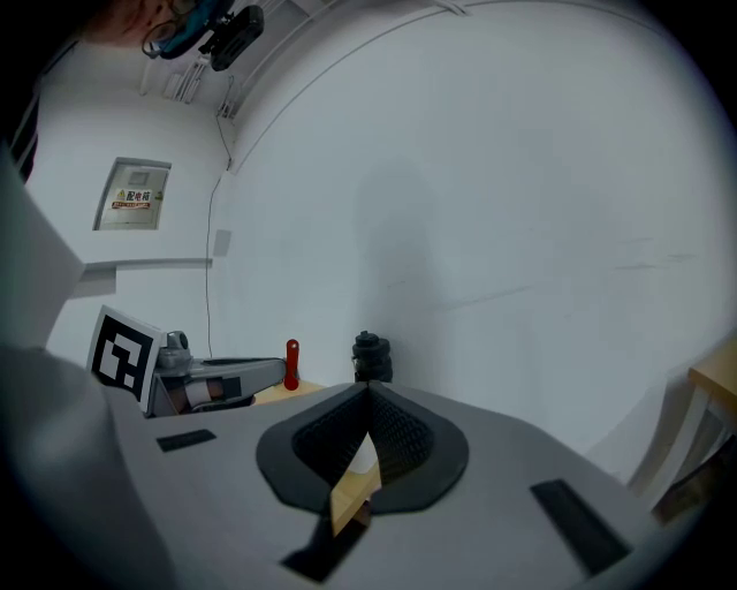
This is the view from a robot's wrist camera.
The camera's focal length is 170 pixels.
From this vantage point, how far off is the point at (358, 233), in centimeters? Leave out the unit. 43.6
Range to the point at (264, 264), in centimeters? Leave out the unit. 69.7
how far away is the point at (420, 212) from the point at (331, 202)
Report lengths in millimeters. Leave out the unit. 279
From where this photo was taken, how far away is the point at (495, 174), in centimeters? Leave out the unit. 26.1
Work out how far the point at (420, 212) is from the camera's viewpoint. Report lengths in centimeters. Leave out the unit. 35.0
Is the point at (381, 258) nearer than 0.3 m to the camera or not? No
